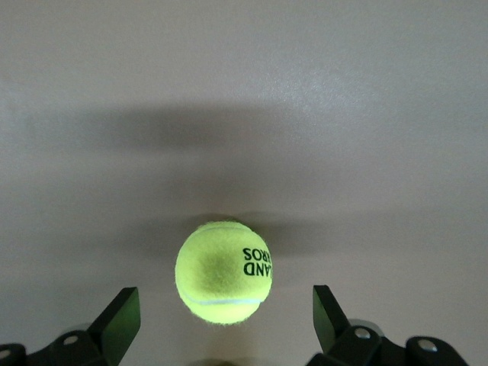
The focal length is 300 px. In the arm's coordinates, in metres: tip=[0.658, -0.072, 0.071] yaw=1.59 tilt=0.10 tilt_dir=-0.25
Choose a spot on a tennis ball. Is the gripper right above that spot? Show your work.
Tennis ball: at (224, 272)
Spot straight below the gripper: (229, 271)
Offset right in the image ≈ -0.003 m
Offset up in the image ≈ -0.001 m
Image right, in the arm's axes = (cos(yaw), sin(yaw)) = (cos(1.59), sin(1.59)) = (-0.019, 1.000)
Image up, in the arm's axes = (-sin(yaw), cos(yaw)) = (-1.000, -0.019)
Move = offset right × image right + offset up × image up = -0.003 × (-0.019, 1.000) + (-0.001) × (-1.000, -0.019) = (0.001, -0.003) m
Target = tip + move = (0.658, -0.072) + (0.001, -0.003) = (0.659, -0.075) m
Length of the move = √(0.001² + (-0.003)²) = 0.003 m
Lined up (within 0.02 m)? 0.003 < 0.02, so yes
